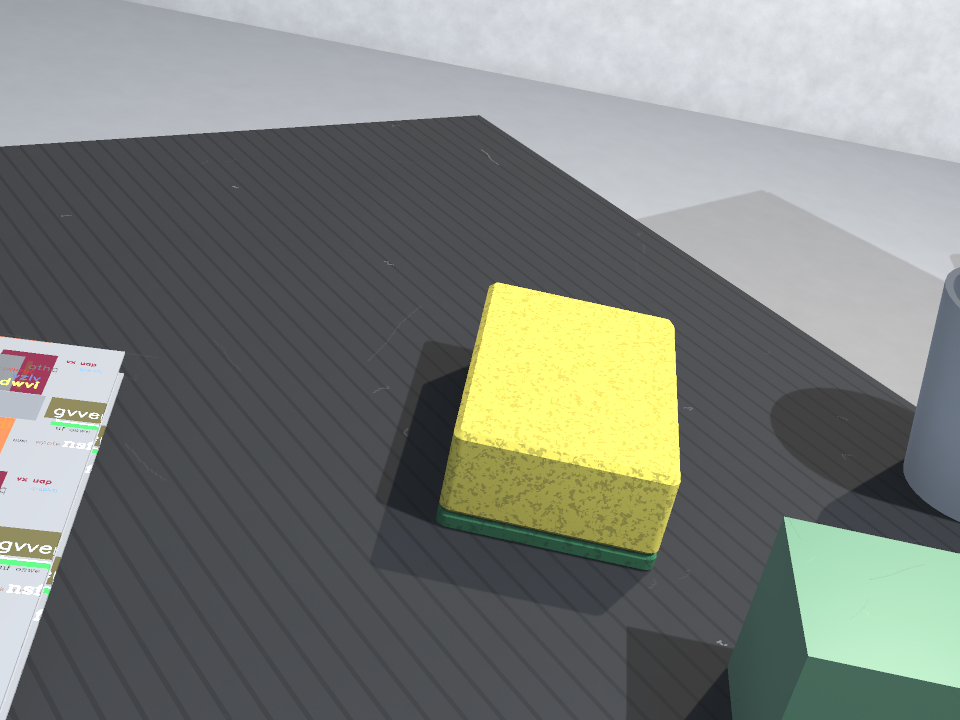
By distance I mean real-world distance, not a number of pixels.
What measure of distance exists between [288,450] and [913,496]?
0.24 meters

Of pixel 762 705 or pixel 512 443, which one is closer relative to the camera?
pixel 762 705

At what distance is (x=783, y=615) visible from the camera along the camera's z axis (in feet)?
1.12

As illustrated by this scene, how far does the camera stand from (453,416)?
0.48 metres

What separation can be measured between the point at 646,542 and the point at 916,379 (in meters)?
1.93

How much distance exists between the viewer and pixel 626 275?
616 mm

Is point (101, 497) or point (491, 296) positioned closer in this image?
point (101, 497)

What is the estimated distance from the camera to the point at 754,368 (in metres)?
0.56

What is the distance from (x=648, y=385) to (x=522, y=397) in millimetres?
50

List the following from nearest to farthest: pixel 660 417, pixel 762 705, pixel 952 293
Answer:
pixel 762 705
pixel 660 417
pixel 952 293

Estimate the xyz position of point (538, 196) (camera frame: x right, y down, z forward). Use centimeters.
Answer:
(3.1, -8.6, 68.1)

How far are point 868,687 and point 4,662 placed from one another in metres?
0.21

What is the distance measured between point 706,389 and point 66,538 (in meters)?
0.27

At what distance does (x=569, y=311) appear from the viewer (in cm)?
49.0

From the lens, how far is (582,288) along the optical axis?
1.954 feet

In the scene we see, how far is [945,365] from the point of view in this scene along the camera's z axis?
46.7cm

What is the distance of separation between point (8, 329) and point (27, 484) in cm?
10.9

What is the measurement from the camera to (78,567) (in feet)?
1.23

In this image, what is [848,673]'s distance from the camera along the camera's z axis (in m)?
0.31

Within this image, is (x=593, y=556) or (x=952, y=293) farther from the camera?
(x=952, y=293)

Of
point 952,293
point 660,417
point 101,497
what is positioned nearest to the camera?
point 101,497

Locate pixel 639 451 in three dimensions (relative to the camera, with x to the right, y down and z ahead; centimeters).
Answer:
(5.1, 2.9, 41.4)

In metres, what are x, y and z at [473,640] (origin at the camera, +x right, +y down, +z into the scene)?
(-0.002, 0.082, 0.379)
